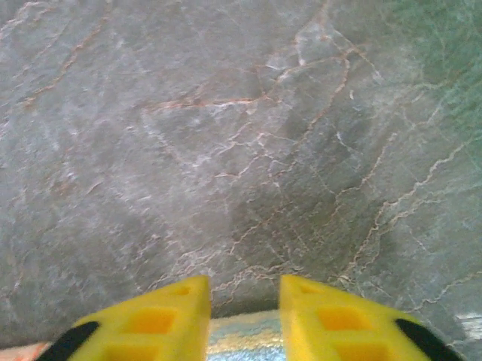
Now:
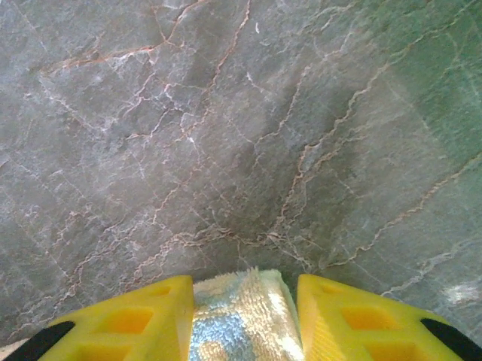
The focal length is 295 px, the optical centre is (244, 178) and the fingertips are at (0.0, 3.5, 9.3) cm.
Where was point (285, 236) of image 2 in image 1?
[354, 280]
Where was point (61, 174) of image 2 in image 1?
[149, 200]
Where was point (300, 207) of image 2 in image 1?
[372, 256]
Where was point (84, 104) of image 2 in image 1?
[180, 141]
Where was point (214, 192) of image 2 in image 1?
[292, 233]
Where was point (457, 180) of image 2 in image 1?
out of view
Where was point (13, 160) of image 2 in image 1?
[106, 182]
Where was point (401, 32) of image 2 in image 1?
out of view
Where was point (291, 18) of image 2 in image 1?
[385, 89]
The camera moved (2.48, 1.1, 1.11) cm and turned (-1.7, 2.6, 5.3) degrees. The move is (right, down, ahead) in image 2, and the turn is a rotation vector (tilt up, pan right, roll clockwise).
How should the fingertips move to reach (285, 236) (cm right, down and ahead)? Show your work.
In image 1: (354, 280)
Lens distortion: small
Corrected for the turn = (354, 280) rotated by (1.7, -2.6, -5.3) degrees = (346, 259)
Disparity in x = 346 - 285 = 61 px
Pixels from centre = 346 - 244 = 102 px
Depth = (focal length * move right - pixels from centre * move ahead) / disparity = (295 * 2.48 - 102 * 1.11) / 61 = (731.6 - 113.22) / 61 = 618.38 / 61 = 10.1 cm
Right of the camera = (x - centre x) * depth / focal length = (285 - 244) * 10.1 / 295 = 1.4 cm
Down from the camera = (y - centre y) * depth / focal length = (236 - 178) * 10.1 / 295 = 2.0 cm
Offset = (right, down, depth) - fingertips = (1.4, 2.0, 10.1) - (0.0, 3.5, 9.3) = (1.4, -1.5, 0.8) cm
Would closing now pinch that exact spot? maybe
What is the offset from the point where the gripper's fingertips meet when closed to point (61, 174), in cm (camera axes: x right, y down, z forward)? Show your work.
In image 1: (149, 200)
Lens distortion: small
Corrected for the turn = (149, 200) rotated by (1.7, -2.6, -5.3) degrees = (136, 201)
Disparity in x = 136 - 61 = 75 px
Pixels from centre = 136 - 244 = -108 px
Depth = (focal length * move right - pixels from centre * move ahead) / disparity = (295 * 2.48 - (-108) * 1.11) / 75 = (731.6 - (-119.88)) / 75 = 851.48 / 75 = 11.4 cm
Right of the camera = (x - centre x) * depth / focal length = (61 - 244) * 11.4 / 295 = -7.1 cm
Down from the camera = (y - centre y) * depth / focal length = (174 - 178) * 11.4 / 295 = -0.2 cm
Offset = (right, down, depth) - fingertips = (-7.1, -0.2, 11.4) - (0.0, 3.5, 9.3) = (-7.1, -3.7, 2.1) cm
Would closing now pinch that exact spot? no
